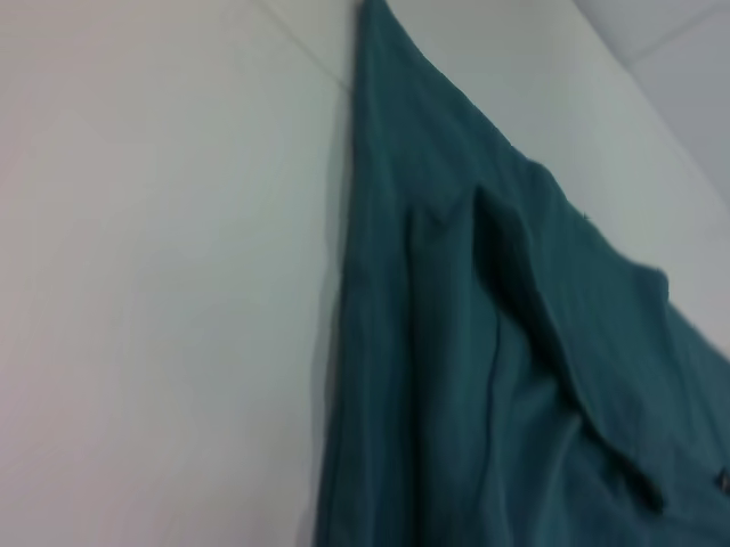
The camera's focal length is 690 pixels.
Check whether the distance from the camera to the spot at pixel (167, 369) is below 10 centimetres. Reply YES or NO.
NO
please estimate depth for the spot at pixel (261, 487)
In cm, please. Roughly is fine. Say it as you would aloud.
Twenty centimetres
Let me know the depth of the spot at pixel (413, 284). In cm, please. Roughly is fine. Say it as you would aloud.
Thirty centimetres
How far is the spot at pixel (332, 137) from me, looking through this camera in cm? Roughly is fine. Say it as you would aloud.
Thirty-one centimetres
